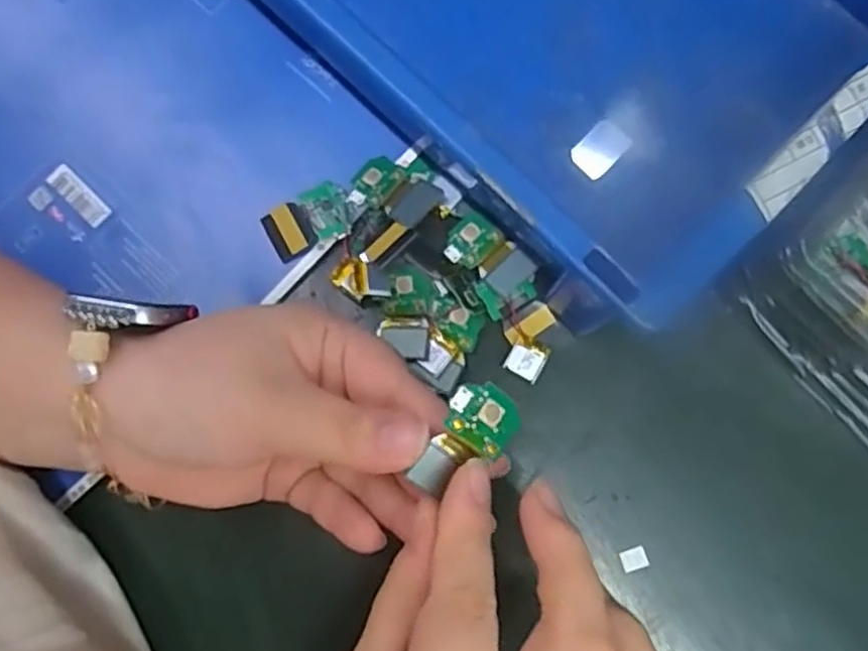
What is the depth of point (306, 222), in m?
0.30
